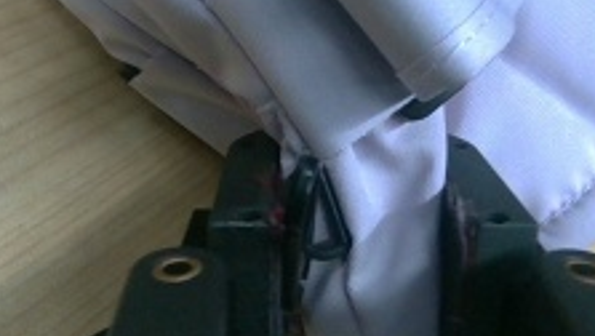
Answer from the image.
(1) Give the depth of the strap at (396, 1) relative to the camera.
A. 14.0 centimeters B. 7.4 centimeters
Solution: B
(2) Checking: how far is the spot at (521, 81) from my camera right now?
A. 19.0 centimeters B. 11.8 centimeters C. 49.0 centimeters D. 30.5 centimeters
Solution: B
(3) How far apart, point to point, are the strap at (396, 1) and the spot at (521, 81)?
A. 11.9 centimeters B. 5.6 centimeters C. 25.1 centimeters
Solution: B
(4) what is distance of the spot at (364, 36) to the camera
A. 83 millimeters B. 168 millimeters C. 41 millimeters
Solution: A
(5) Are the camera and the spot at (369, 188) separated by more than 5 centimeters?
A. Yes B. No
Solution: A
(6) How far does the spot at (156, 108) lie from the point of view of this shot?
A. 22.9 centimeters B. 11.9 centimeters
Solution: B
